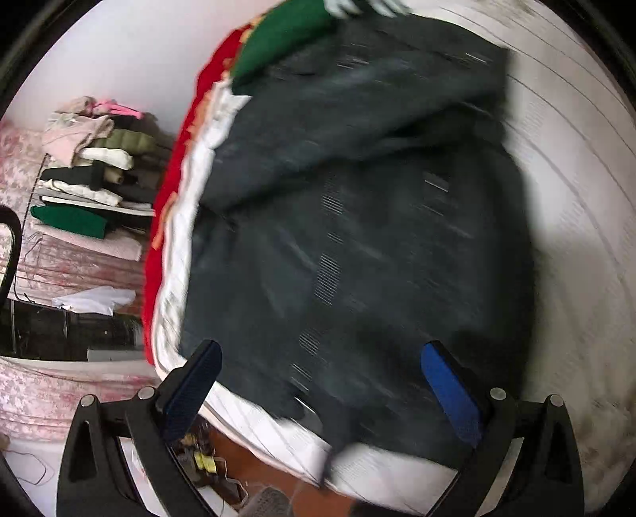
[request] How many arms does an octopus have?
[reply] Eight
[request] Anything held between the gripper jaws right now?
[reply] No, the jaws look empty
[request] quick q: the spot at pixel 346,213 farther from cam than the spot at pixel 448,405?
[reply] Yes.
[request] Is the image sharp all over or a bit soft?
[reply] A bit soft and blurry
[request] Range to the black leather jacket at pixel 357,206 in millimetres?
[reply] 200 mm, roughly.
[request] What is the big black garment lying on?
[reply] It is lying on a white quilted cover on the bed.
